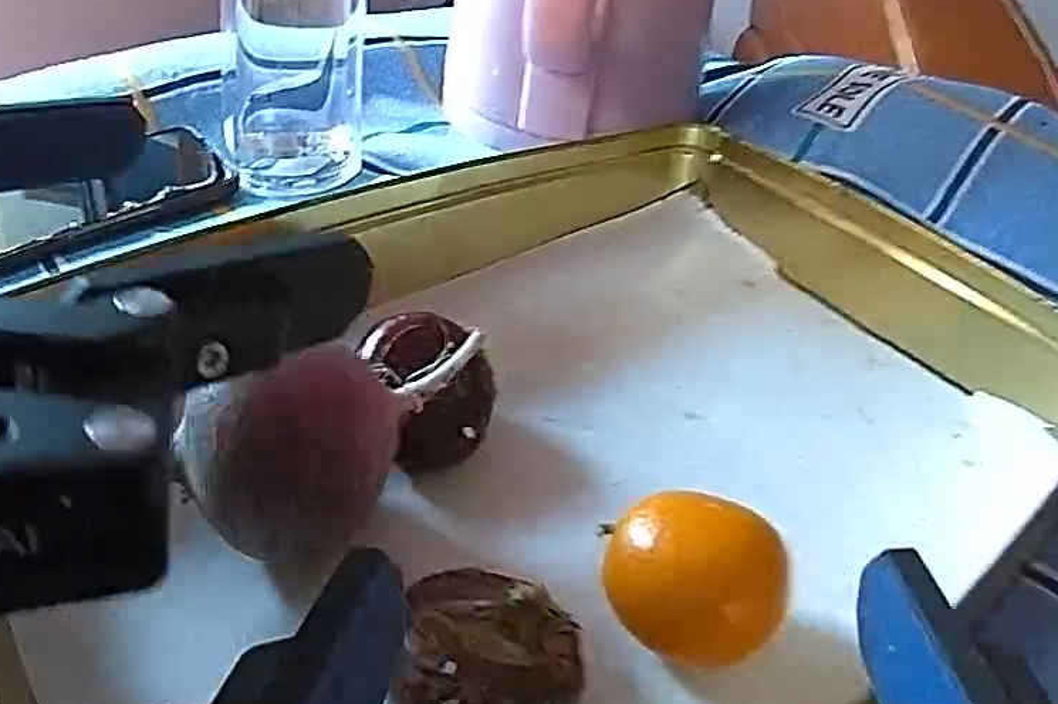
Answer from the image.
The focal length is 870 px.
To place the small orange mandarin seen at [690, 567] at the shallow gold metal tin seen at [896, 278], which direction across the image would it travel, left or right? Answer: Right
Direction check: does moving the purple fruit seen at [288, 452] to the small orange mandarin mean going left or right in the image? Answer: Right
Toward the purple fruit seen at [288, 452], does the small orange mandarin need to move up or down in the image? Answer: Up
Given a 0.025 m finger opening, is the small orange mandarin too wide? (yes/no) Answer: Yes
Toward the shallow gold metal tin seen at [896, 278], does the small orange mandarin need to move up or down in the image? Answer: Up
In camera depth, does carrying the purple fruit seen at [288, 452] to the shallow gold metal tin seen at [896, 278] take it farther from the lens or closer to the lens? Answer: Farther
Judging by depth from the camera, is the small orange mandarin closer or farther than the shallow gold metal tin seen at [896, 278]? Answer: Closer
